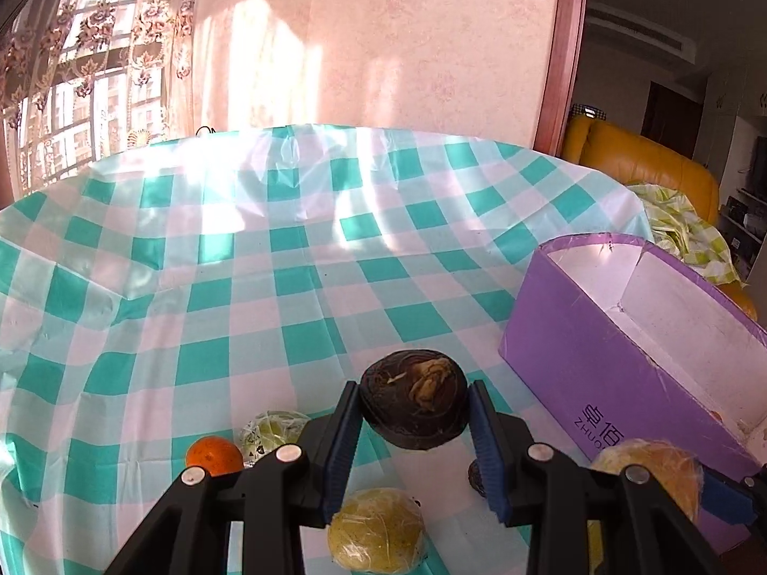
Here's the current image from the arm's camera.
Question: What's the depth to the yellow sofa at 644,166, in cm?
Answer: 107.6 cm

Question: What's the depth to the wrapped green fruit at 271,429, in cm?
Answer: 19.0 cm

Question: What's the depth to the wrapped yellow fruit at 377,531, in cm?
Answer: 15.6 cm

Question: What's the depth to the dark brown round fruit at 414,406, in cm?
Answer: 10.7 cm

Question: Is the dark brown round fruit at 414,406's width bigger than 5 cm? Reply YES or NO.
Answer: NO

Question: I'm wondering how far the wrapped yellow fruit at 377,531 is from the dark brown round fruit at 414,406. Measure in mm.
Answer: 107 mm

